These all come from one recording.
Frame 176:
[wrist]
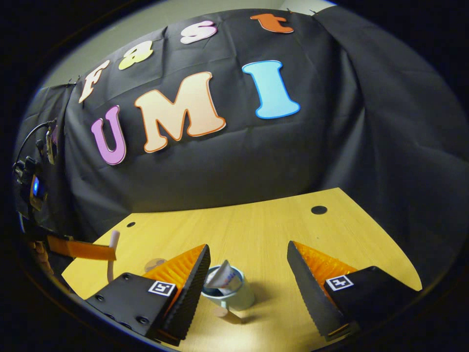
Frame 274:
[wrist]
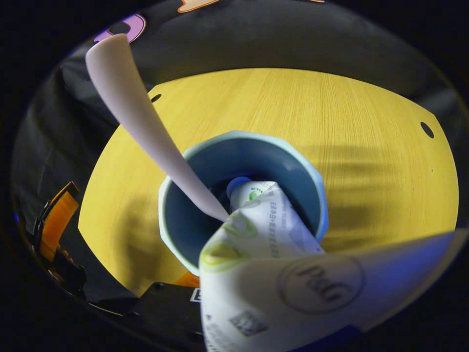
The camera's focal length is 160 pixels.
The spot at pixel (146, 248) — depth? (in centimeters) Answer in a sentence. The spot at pixel (146, 248) is at a depth of 24.0 centimeters.
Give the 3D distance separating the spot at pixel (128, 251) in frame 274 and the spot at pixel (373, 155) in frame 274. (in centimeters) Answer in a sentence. Measured in 3D, the distance from the spot at pixel (128, 251) in frame 274 to the spot at pixel (373, 155) in frame 274 is 52.2 centimeters.
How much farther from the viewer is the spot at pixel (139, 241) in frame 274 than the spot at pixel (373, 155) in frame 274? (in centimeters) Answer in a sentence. From the viewpoint, the spot at pixel (139, 241) in frame 274 is farther than the spot at pixel (373, 155) in frame 274 by approximately 7.4 centimeters.
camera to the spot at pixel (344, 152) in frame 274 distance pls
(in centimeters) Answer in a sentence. Seen from the camera, the spot at pixel (344, 152) in frame 274 lies at a depth of 19.8 centimeters.
